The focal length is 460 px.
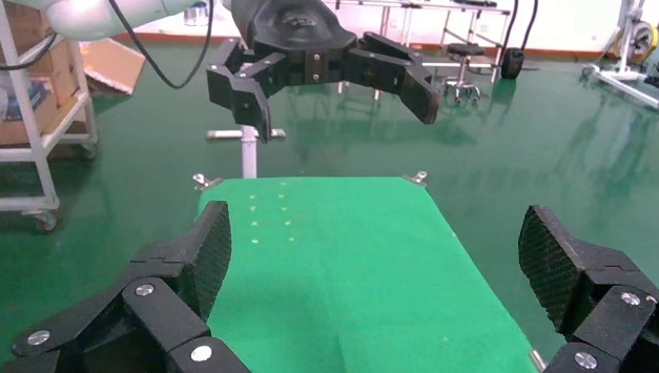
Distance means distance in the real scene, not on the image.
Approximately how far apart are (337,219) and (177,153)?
2040mm

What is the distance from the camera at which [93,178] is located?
266.1 cm

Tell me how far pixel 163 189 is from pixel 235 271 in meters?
1.71

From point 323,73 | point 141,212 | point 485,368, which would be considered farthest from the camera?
point 141,212

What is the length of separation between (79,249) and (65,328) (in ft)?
7.48

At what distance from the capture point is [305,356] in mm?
796

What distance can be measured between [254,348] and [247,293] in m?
0.14

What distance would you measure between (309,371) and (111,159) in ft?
8.20

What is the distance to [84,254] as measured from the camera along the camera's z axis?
2061 mm

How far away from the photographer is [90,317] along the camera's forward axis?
0.313 ft

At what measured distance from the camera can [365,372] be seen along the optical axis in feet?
2.52

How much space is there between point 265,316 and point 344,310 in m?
0.15

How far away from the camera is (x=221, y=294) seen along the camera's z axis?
0.93 meters

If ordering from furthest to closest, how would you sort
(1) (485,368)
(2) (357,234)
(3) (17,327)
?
(3) (17,327), (2) (357,234), (1) (485,368)

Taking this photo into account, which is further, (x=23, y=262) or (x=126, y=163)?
(x=126, y=163)

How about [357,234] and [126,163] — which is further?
[126,163]

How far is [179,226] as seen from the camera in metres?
2.26

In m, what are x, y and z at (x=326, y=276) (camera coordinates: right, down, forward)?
(-0.006, 0.193, 0.980)

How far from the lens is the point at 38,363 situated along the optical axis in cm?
8.3

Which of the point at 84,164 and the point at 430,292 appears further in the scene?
the point at 84,164

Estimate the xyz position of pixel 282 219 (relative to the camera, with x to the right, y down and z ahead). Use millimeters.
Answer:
(-119, 83, 1173)

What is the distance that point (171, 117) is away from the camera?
344.1cm

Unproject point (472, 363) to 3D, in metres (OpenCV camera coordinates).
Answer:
(0.250, 0.309, 0.787)
